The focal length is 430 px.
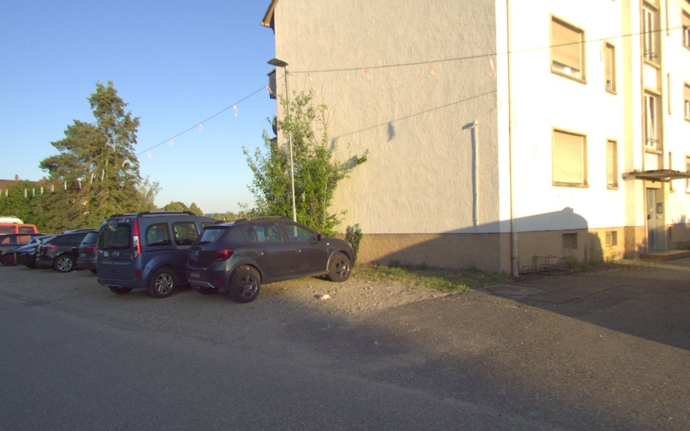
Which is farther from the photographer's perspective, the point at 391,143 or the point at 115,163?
the point at 115,163

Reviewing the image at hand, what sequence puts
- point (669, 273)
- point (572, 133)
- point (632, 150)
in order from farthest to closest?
point (632, 150)
point (572, 133)
point (669, 273)

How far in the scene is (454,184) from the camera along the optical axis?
35.0ft

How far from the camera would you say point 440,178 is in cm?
1097

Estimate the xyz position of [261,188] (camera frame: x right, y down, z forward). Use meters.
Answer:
(-2.48, -0.78, 12.60)

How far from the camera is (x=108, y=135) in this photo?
53.3 metres

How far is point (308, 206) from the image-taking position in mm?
13557

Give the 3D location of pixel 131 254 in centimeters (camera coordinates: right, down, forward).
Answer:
(-444, 78, 865)

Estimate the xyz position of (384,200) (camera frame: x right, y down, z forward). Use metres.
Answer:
(1.14, -0.42, 12.51)

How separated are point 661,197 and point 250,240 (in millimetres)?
13885

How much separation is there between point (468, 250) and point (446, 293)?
2.70 meters

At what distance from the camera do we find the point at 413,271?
10.8 meters

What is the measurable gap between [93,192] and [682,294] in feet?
192

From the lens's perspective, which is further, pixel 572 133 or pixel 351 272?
pixel 572 133

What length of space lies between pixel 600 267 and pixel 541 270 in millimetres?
1893

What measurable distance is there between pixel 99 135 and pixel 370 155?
5162 cm

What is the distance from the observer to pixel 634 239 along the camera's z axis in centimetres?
1359

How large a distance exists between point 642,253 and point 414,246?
281 inches

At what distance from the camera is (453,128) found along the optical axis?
35.1ft

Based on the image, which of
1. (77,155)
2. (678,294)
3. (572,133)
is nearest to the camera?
(678,294)

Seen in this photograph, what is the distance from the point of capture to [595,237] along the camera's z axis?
489 inches

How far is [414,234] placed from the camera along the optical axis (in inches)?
461

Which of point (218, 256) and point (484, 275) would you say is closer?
point (218, 256)
